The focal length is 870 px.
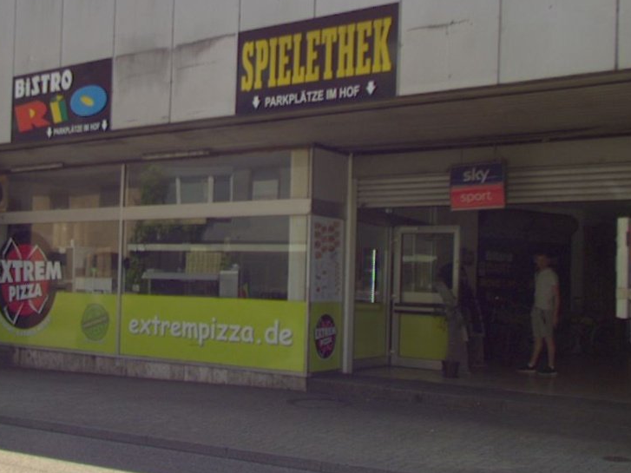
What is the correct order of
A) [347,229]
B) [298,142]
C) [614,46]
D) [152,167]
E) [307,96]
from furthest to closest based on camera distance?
[152,167] > [347,229] > [298,142] > [307,96] > [614,46]

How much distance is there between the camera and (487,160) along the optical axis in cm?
1151

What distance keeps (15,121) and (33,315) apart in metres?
3.38

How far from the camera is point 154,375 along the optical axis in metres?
12.6

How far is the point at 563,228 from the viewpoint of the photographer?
19201 millimetres

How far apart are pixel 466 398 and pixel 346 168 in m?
3.56

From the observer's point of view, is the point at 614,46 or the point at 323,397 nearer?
the point at 614,46

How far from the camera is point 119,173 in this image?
14.2 metres

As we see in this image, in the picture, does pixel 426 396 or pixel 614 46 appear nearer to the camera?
pixel 614 46

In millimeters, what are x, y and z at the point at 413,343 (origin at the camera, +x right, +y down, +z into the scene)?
(1437, 1590, 13782)

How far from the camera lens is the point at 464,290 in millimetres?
13676

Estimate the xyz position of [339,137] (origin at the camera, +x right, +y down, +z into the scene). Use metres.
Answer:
(0.27, -1.21, 11.29)

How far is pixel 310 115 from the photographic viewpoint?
407 inches

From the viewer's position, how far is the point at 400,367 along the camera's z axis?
13767 mm

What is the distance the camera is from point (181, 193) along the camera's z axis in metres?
17.4

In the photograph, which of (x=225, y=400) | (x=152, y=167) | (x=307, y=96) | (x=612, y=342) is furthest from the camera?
(x=612, y=342)

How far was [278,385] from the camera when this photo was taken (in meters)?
11.5

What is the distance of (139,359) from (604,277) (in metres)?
10.7

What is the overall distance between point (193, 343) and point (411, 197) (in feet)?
11.8

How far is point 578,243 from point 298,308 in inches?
391

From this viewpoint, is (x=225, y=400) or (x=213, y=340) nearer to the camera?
(x=225, y=400)

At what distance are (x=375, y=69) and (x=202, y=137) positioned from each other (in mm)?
2895

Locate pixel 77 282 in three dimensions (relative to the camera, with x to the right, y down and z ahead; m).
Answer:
(-3.84, 0.73, 13.64)
